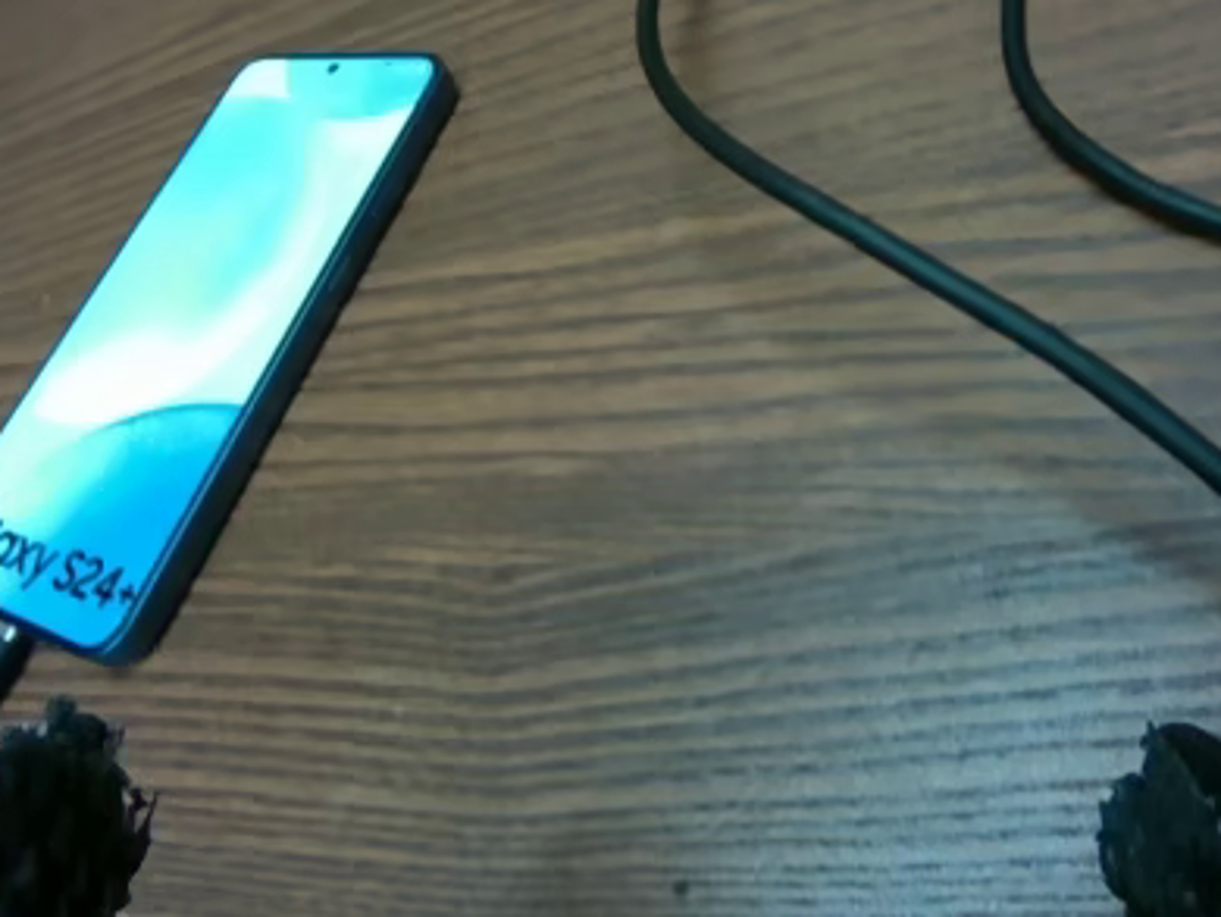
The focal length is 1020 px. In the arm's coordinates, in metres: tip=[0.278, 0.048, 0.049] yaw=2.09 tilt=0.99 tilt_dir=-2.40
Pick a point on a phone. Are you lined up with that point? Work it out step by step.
Phone: at (73, 533)
Going straight down, the gripper lands at: (781, 847)
Gap right in the picture ≈ -0.147 m
Gap up in the picture ≈ 0.065 m
Picture right, in the arm's axes = (cos(yaw), sin(yaw)) = (cos(2.09), sin(2.09)) = (-0.496, 0.868)
Picture up, in the arm's axes = (-sin(yaw), cos(yaw)) = (-0.868, -0.496)
Move = gap right * picture right + gap up * picture up = -0.147 * (-0.496, 0.868) + 0.065 * (-0.868, -0.496) = (0.016, -0.160) m
Goal = tip + move = (0.278, 0.048) + (0.016, -0.160) = (0.294, -0.112) m
Distance to move = sqrt(0.016^2 + (-0.160)^2) = 0.161 m
Lined up (within 0.02 m)? 0.161 >= 0.02, so no
